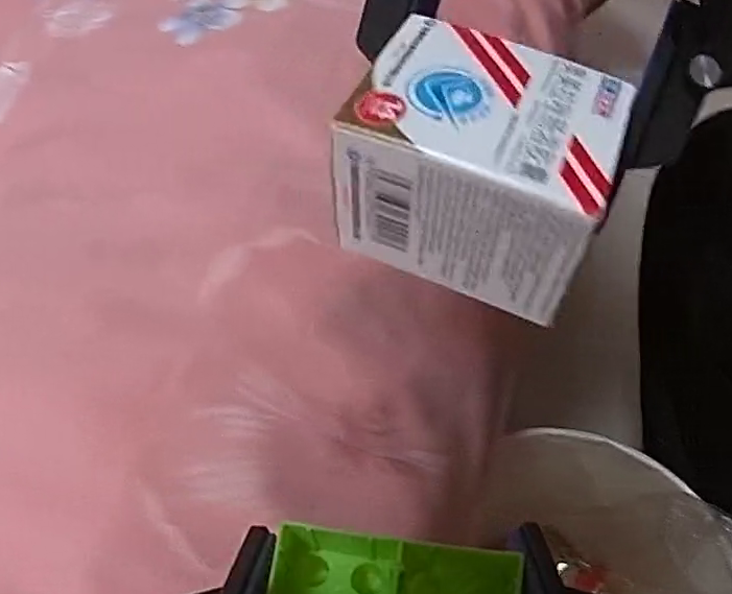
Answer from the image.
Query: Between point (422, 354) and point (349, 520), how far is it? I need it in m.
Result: 0.069 m.
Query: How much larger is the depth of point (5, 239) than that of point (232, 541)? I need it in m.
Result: 0.070 m.
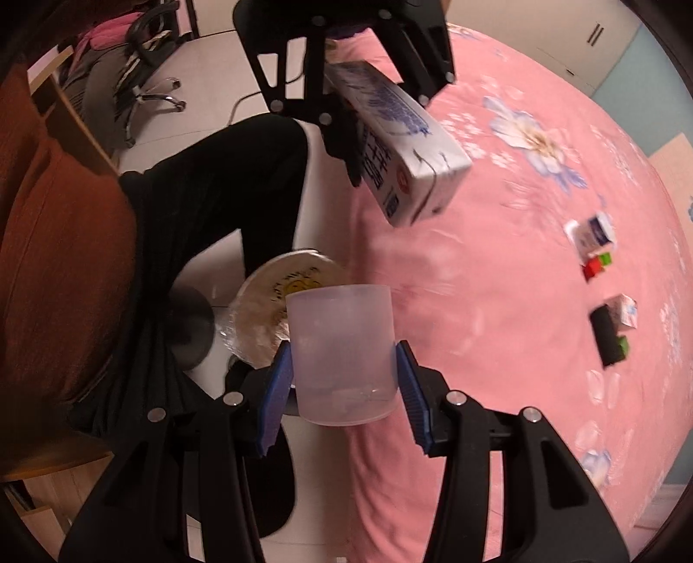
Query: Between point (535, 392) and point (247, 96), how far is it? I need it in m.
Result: 1.481 m.
